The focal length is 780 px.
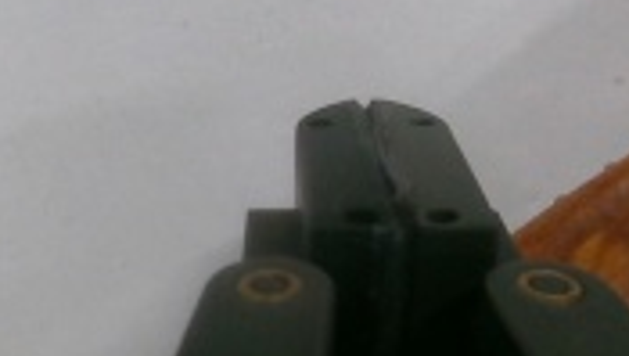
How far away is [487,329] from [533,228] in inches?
1.76

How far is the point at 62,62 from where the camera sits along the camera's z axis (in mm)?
128

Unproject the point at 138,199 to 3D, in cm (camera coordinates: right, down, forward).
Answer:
(-2.8, 0.4, 12.5)

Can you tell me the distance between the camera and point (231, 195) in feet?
0.415

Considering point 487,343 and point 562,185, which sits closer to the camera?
point 487,343

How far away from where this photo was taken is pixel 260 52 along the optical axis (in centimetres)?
13.1

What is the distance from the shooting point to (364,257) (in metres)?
0.087

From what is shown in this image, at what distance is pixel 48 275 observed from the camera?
0.121 metres

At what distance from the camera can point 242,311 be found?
3.00 inches

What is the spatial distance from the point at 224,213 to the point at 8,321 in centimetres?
3.8

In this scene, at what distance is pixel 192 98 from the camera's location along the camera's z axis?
5.07 inches

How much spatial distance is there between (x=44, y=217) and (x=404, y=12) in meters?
0.068

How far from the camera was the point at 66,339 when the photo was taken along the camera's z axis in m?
0.120

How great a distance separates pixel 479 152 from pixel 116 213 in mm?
61

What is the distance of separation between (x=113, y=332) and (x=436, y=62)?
0.069m

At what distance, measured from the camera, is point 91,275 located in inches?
4.80

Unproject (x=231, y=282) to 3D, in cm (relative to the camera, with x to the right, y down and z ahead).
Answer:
(-0.9, 1.1, 8.1)

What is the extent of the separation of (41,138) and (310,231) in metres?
0.058

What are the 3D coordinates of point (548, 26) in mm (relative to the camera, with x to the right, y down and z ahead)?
(40, -26, 137)

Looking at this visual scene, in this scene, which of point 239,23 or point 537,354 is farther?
point 239,23

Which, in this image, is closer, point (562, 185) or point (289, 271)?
point (289, 271)
